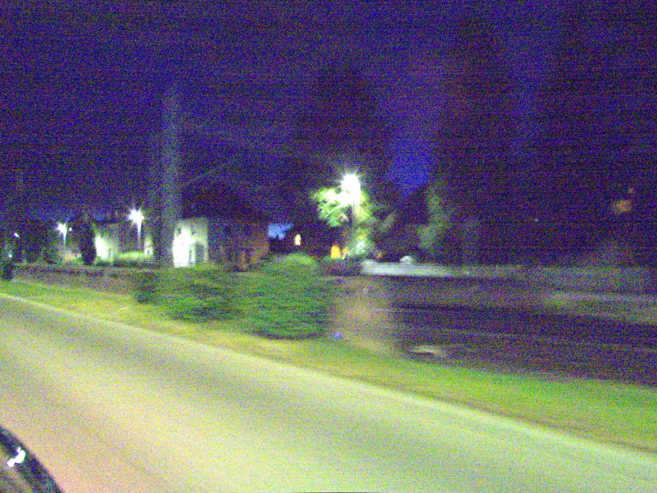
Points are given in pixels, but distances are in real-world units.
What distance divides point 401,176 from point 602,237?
485 inches

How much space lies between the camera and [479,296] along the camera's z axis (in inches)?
544

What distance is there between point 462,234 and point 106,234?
59.6 m

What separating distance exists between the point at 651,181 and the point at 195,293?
17651mm

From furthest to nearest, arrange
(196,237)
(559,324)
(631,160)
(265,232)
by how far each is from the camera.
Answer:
(265,232), (196,237), (631,160), (559,324)

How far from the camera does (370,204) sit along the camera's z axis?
1085 inches

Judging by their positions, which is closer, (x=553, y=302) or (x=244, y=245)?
(x=553, y=302)

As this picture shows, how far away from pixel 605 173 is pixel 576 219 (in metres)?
2.30

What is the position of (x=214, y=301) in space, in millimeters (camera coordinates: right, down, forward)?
(-2290, 1072, 8306)

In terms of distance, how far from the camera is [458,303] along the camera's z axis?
14.3 m

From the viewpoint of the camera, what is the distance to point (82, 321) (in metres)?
9.37

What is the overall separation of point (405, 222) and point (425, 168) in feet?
67.5

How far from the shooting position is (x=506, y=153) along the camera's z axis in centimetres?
2105

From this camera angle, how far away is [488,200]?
2016 cm

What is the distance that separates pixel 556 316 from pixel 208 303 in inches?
373

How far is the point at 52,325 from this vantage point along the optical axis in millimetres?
8861

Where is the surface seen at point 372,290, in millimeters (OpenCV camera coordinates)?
(685, 668, 6388)

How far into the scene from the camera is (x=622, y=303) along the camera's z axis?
1202 centimetres

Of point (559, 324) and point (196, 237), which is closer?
point (559, 324)

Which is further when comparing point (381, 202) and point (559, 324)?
point (381, 202)

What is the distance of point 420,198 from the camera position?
1743 inches

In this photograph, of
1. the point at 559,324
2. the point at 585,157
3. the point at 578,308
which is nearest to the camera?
the point at 559,324

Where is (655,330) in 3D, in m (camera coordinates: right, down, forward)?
(7.56, 1.87, 9.24)
